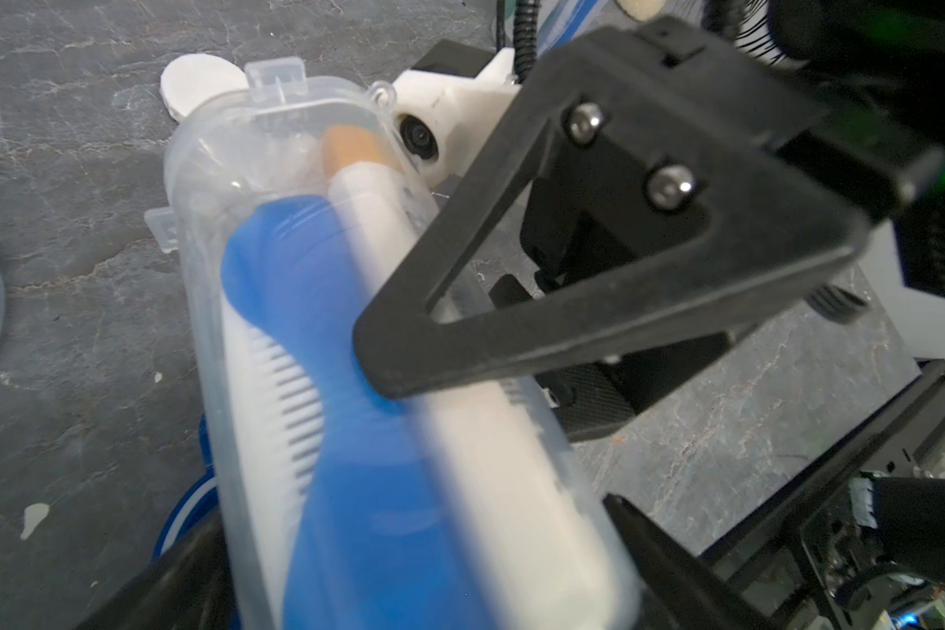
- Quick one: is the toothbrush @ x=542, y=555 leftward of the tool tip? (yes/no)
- no
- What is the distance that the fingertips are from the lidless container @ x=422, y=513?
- I'd put it at 40 millimetres.
